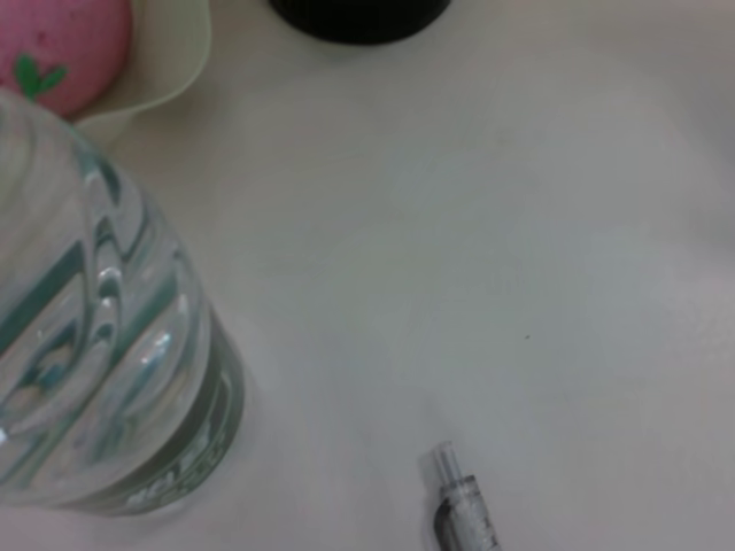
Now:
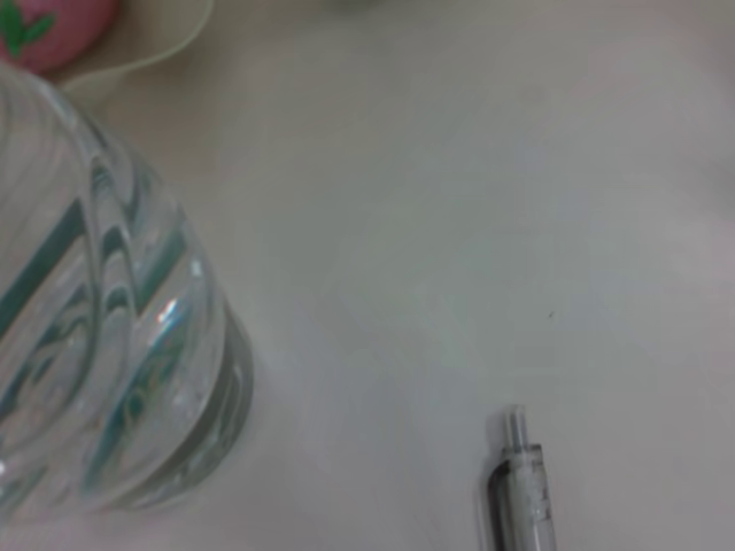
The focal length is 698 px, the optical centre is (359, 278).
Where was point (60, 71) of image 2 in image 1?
[72, 116]
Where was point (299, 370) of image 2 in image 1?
[291, 387]
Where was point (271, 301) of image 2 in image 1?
[265, 323]
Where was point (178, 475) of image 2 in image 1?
[170, 474]
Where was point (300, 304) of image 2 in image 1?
[292, 326]
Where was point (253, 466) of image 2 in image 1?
[247, 478]
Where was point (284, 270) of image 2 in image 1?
[277, 294]
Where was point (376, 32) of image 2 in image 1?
[362, 76]
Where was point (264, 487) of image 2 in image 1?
[258, 498]
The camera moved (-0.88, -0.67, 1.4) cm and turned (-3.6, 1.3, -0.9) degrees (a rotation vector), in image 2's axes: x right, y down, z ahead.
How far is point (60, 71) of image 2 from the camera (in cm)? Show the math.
In image 1: (72, 116)
Lens distortion: small
Corrected for the turn = (72, 116) rotated by (3.6, -1.3, 0.9) degrees = (51, 62)
Parallax in x = 51 - 60 = -9 px, too small to triangulate
Depth by eye ≈ 21.9 cm
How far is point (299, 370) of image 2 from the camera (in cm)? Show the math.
In image 1: (291, 387)
Lens distortion: small
Corrected for the turn = (291, 387) rotated by (3.6, -1.3, 0.9) degrees = (274, 341)
Parallax in y = 341 - 370 = -29 px
Pixels from centre = 341 - 278 = 63 px
Depth = (focal length · move down - pixels from centre · move ahead) / parallax = (698 · (-0.67) - 63 · 1.4) / (-29) = (-467.66 - 88.2) / (-29) = -555.86 / (-29) = 19.2 cm
